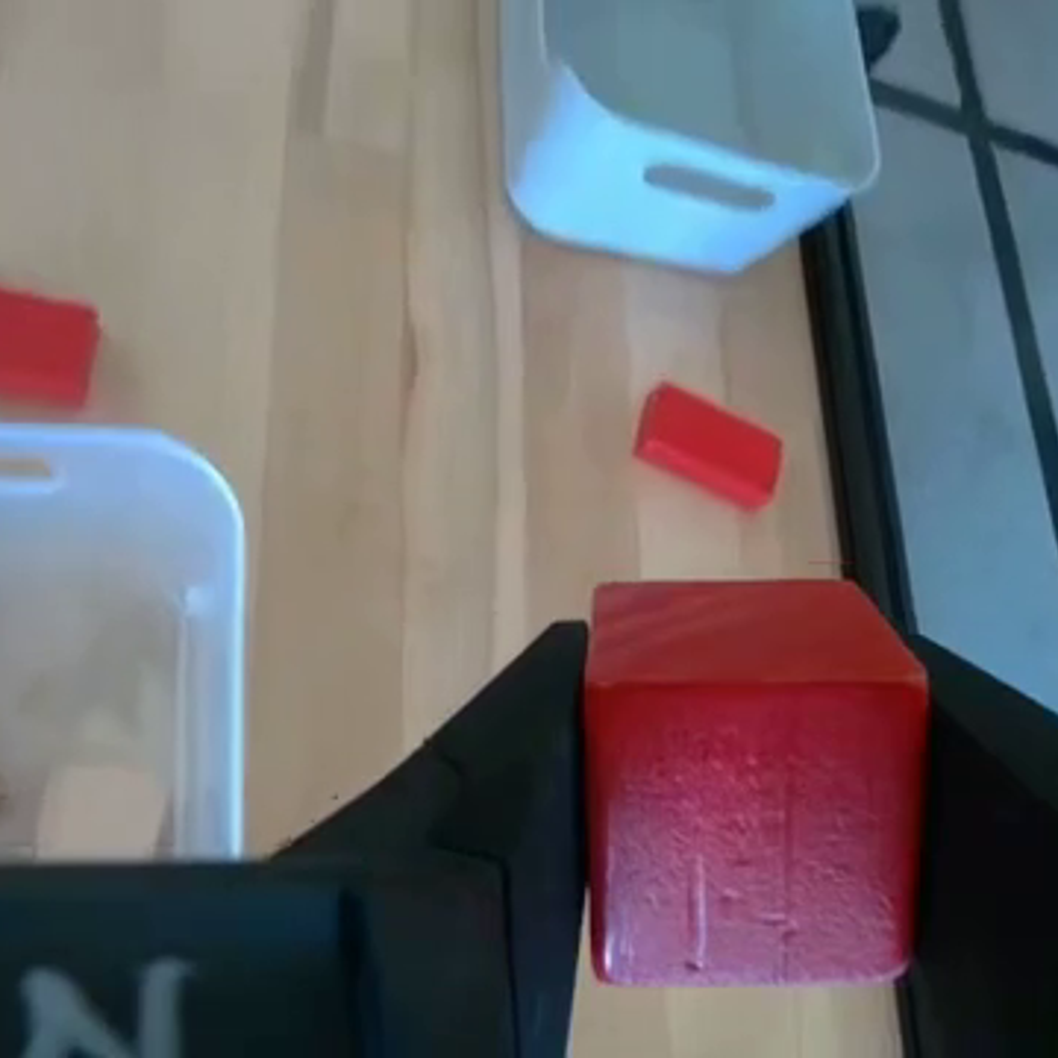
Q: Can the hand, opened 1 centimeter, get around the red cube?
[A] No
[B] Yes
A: A
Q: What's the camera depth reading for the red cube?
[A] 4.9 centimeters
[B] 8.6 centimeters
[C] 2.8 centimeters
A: B
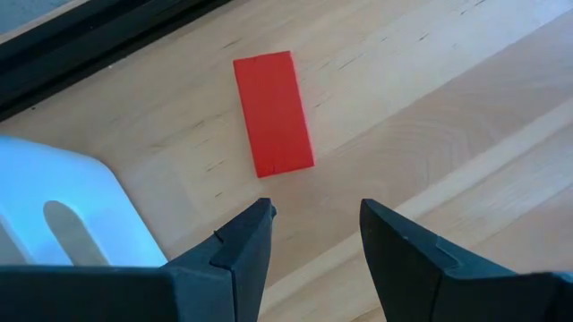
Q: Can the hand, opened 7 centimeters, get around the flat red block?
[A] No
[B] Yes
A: B
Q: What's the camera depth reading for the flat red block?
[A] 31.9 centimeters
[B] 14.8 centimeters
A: B
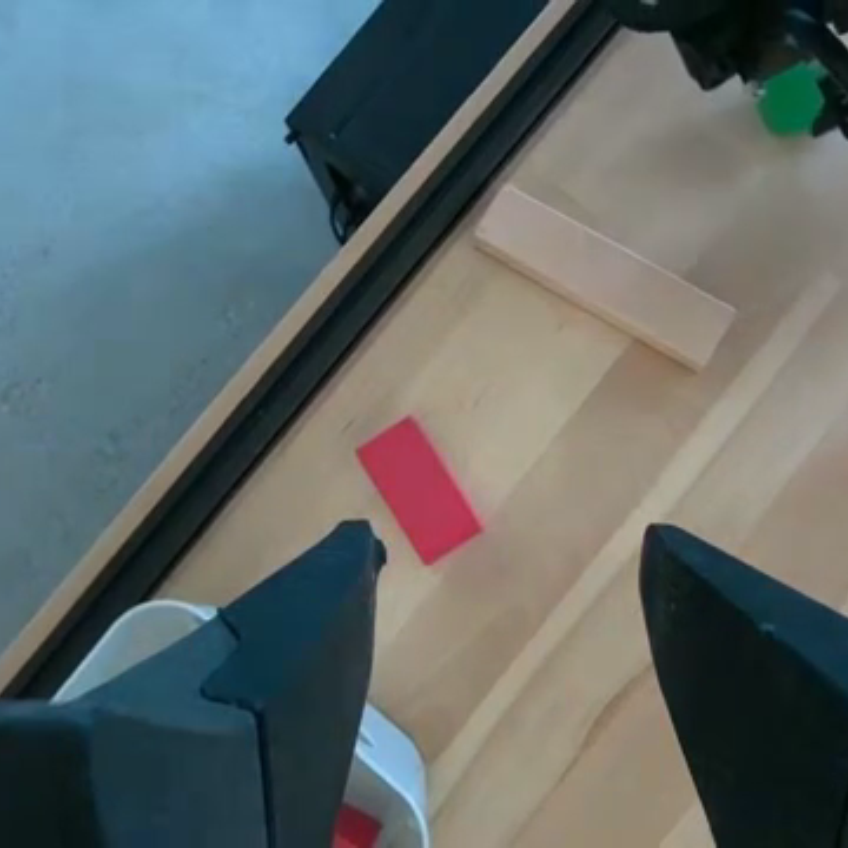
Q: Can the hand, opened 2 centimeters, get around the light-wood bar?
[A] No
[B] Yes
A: A
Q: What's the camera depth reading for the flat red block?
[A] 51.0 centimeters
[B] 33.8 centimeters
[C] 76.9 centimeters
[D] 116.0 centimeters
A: B
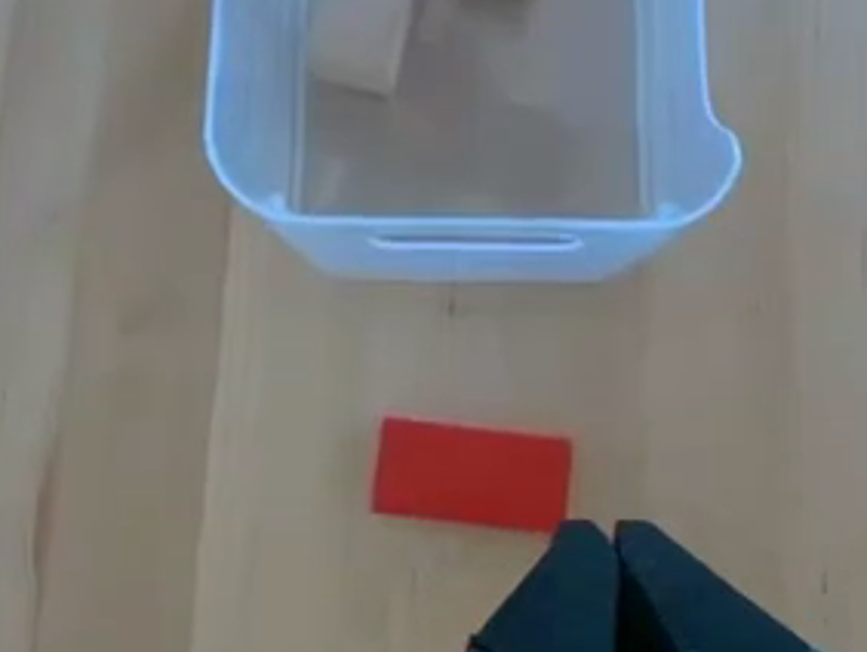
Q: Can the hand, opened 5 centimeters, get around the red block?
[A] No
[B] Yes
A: B
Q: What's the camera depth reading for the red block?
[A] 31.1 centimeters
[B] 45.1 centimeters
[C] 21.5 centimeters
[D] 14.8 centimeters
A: A
